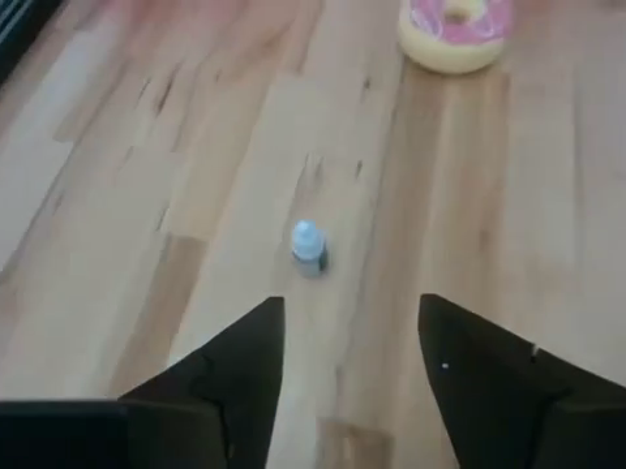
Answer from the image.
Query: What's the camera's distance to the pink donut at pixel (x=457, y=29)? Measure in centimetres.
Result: approximately 30.2 cm
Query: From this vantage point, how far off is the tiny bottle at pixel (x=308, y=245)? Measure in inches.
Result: approximately 9.4 in
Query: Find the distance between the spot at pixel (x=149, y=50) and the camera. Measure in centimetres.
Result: approximately 36.7 cm
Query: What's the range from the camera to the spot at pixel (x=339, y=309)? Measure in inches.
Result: approximately 9.9 in
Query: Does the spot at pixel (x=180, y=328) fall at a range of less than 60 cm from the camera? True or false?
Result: true
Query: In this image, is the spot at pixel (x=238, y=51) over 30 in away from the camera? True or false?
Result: false
